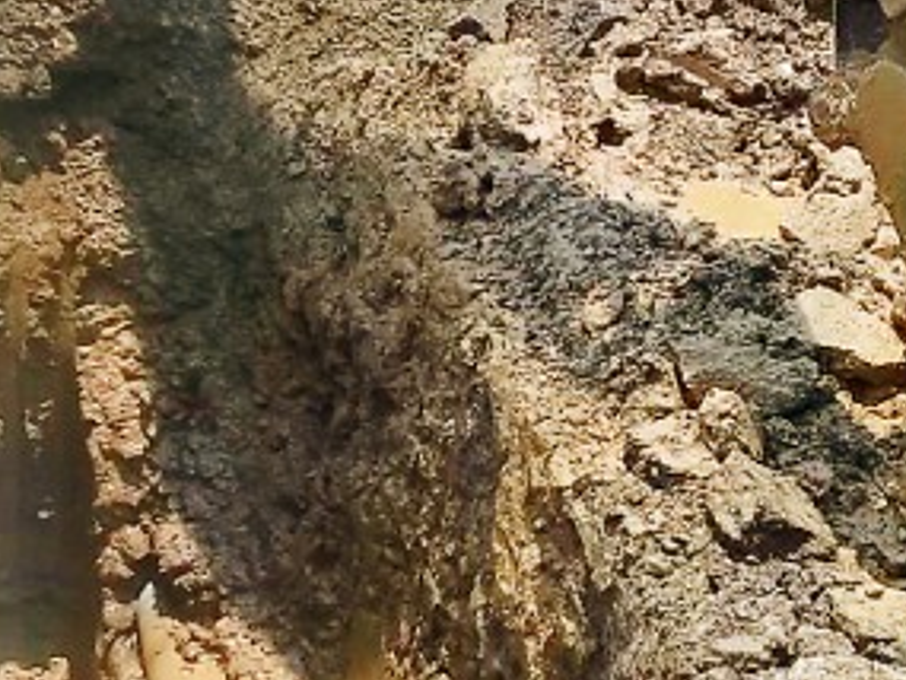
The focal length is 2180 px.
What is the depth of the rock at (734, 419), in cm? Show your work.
Edge pixels: (720, 387), (720, 459)
Actual size ≈ 12.7 cm
Size in pixels = 459 - 387 = 72 px
Distance from the camera = focal length · actual size / size in pixels = 2180 · 12.7 / 72 = 384.5 cm
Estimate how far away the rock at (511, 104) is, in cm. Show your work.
Edge pixels: (518, 41), (518, 150)
Actual size ≈ 25.3 cm
Size in pixels = 150 - 41 = 109 px
Distance from the camera = focal length · actual size / size in pixels = 2180 · 25.3 / 109 = 506.0 cm
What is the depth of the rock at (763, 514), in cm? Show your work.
Edge pixels: (710, 526), (828, 526)
Actual size ≈ 19.5 cm
Size in pixels = 828 - 710 = 118 px
Distance from the camera = focal length · actual size / size in pixels = 2180 · 19.5 / 118 = 360.3 cm
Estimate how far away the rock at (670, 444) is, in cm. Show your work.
Edge pixels: (623, 457), (716, 457)
Actual size ≈ 16.2 cm
Size in pixels = 716 - 623 = 93 px
Distance from the camera = focal length · actual size / size in pixels = 2180 · 16.2 / 93 = 379.7 cm
